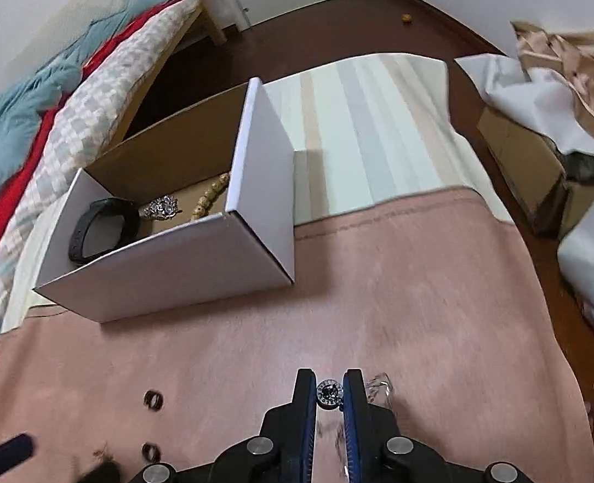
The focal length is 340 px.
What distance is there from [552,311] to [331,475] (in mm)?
578

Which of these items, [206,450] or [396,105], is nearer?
[206,450]

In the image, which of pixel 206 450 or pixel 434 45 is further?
pixel 434 45

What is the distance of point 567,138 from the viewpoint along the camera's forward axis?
17.72 inches

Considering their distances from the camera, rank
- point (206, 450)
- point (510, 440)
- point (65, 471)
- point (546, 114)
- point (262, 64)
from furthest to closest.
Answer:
point (262, 64)
point (546, 114)
point (65, 471)
point (206, 450)
point (510, 440)

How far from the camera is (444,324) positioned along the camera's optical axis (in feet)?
0.489

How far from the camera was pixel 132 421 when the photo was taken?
0.598ft

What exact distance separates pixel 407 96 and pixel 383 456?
269 mm

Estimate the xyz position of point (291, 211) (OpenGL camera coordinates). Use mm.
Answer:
(-3, 19, -217)

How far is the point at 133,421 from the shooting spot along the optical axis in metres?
0.182

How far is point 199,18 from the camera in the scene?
174.3cm

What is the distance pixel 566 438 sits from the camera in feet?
0.334

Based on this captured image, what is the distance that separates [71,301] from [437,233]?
24.7 centimetres

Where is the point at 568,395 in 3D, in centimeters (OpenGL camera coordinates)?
(14.2, -7.6, -12.0)

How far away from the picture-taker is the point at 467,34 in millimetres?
1016

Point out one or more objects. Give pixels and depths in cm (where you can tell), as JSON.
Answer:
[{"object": "black band", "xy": [103, 233]}, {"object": "white cardboard box", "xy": [200, 261], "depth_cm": 16.8}, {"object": "striped sheet", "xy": [375, 123], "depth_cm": 24.7}, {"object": "round silver pendant", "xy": [329, 393]}]

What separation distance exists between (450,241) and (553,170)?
1.493ft

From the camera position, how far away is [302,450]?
6.8cm
